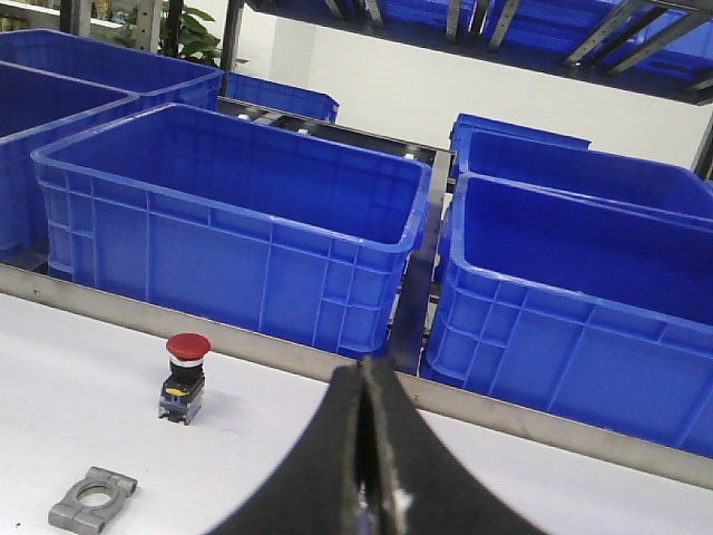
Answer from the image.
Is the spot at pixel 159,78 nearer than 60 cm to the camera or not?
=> no
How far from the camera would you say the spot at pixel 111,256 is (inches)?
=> 24.9 in
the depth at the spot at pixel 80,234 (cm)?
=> 62.2 cm
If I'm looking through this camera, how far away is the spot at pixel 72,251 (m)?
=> 0.638 m
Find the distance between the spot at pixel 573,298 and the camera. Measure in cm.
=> 53.7 cm
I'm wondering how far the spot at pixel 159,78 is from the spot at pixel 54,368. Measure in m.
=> 0.823 m
